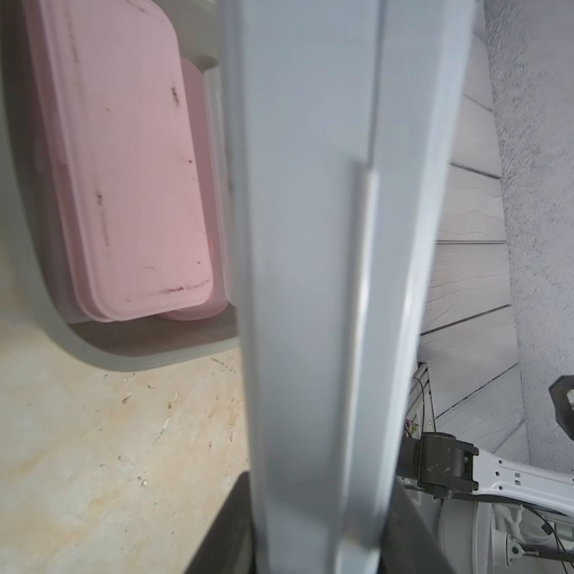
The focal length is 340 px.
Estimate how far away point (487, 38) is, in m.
0.748
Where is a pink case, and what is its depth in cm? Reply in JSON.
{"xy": [109, 70], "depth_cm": 21.3}
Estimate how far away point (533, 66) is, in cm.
70.7
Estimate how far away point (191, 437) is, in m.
0.309
